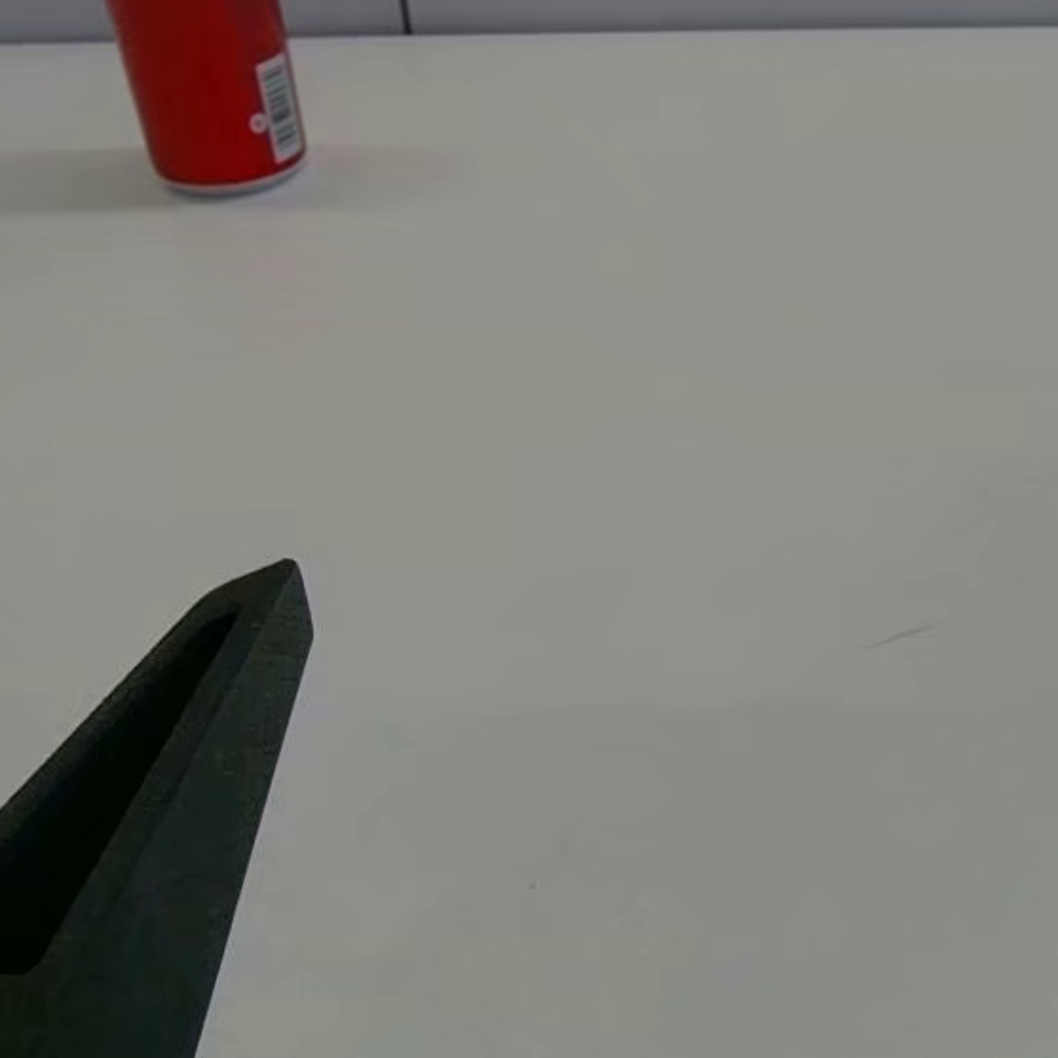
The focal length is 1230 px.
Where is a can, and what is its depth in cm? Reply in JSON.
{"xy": [206, 73], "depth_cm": 44.2}
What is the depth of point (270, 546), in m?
0.33
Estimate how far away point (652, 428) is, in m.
0.37
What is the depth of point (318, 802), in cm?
27.3
